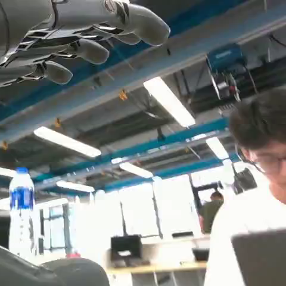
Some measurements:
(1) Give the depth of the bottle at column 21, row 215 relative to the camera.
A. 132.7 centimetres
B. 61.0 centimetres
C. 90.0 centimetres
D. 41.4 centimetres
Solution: B
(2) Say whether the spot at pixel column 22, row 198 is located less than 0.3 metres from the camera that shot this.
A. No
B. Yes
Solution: A
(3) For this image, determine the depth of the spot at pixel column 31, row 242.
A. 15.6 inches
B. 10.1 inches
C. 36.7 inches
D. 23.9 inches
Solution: D
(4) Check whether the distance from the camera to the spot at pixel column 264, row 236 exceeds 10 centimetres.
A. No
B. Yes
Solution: B
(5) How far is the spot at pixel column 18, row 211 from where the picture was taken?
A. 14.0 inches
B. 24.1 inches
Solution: B
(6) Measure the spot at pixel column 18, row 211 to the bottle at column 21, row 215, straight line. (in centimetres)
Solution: 1.2 centimetres
